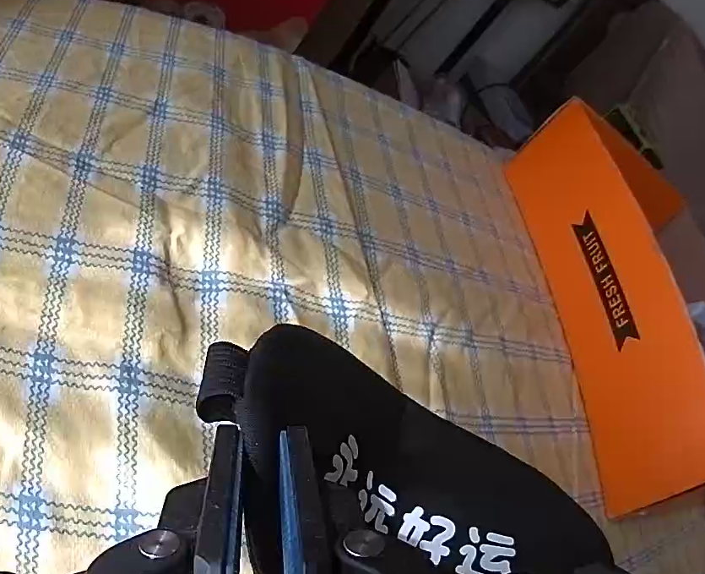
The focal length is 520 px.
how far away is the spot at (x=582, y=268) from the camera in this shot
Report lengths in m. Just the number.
0.332
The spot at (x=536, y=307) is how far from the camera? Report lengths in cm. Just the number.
33.1
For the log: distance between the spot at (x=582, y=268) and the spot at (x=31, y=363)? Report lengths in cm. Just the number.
32.4
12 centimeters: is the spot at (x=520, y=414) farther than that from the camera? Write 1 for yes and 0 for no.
1
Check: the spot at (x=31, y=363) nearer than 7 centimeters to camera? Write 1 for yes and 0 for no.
0
